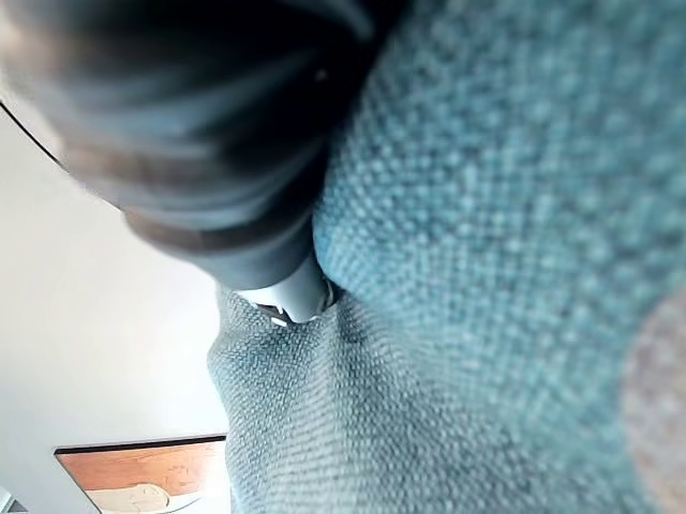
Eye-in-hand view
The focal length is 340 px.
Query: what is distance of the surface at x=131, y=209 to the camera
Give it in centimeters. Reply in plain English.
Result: The camera sees the surface at x=131, y=209 at a depth of 6.6 centimeters.
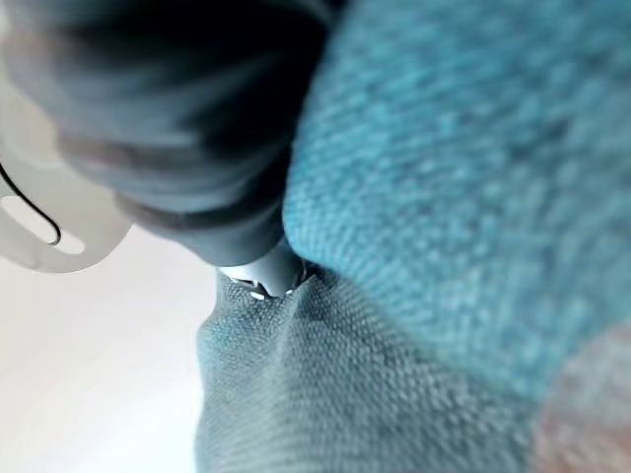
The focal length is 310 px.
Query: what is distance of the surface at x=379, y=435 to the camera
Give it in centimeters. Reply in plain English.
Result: The camera sees the surface at x=379, y=435 at a depth of 6.5 centimeters.
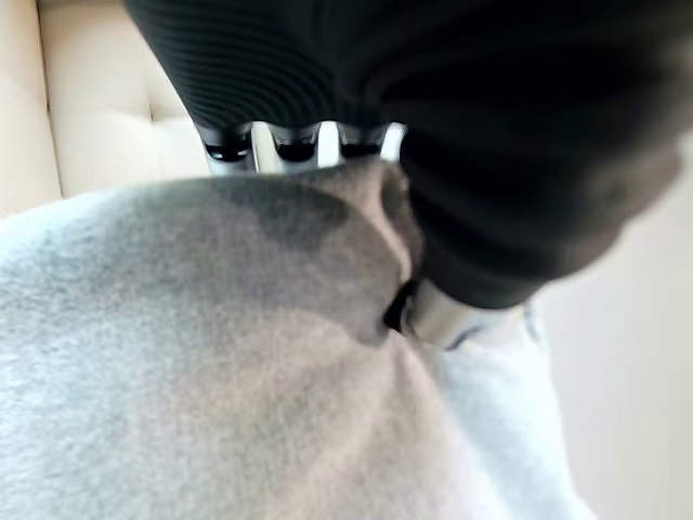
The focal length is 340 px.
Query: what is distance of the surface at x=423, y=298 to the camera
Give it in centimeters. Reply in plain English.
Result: The camera sees the surface at x=423, y=298 at a depth of 9.8 centimeters.
